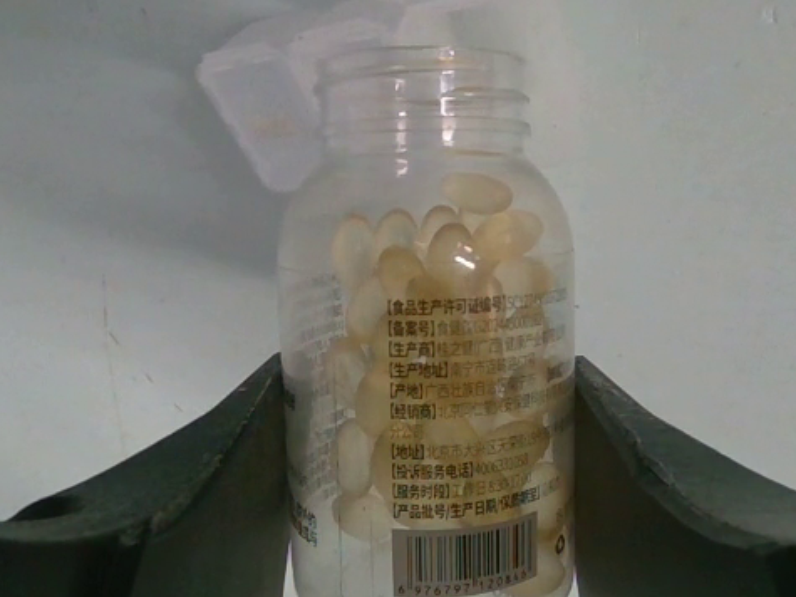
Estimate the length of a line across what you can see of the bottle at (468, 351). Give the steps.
True size ≈ 4.8 cm
Edge pixels: (282, 355), (571, 350)
Apparent size = √((571 - 282)² + (355 - 350)²) = 289 px
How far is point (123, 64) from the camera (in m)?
0.218
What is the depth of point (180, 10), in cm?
20.3
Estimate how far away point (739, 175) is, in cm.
16.9
